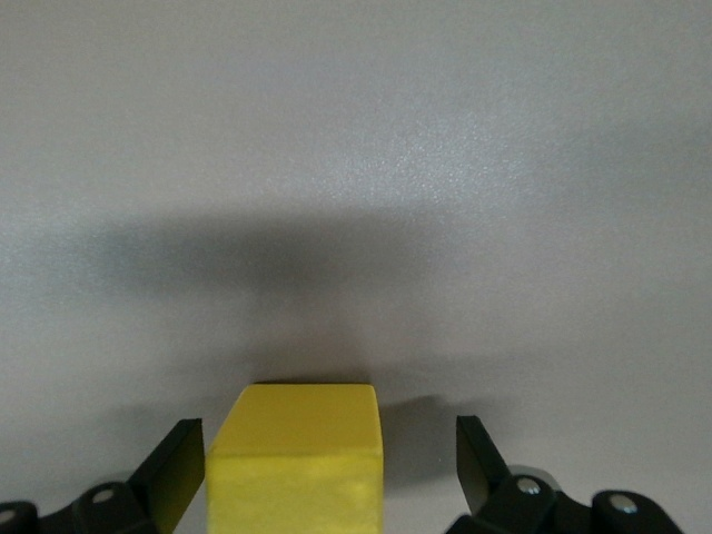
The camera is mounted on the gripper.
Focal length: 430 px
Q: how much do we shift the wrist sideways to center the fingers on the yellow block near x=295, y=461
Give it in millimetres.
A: Left by 7mm
